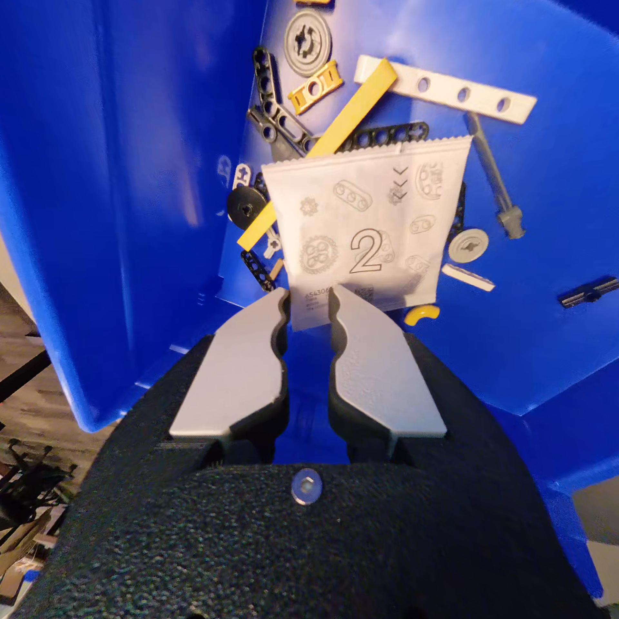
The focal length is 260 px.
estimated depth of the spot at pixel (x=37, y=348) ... 69 inches
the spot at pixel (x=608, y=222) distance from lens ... 5 inches
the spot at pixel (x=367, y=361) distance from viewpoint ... 3 inches
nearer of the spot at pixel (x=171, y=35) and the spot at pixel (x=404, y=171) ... the spot at pixel (x=171, y=35)
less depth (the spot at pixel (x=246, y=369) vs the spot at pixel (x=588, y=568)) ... the spot at pixel (x=246, y=369)
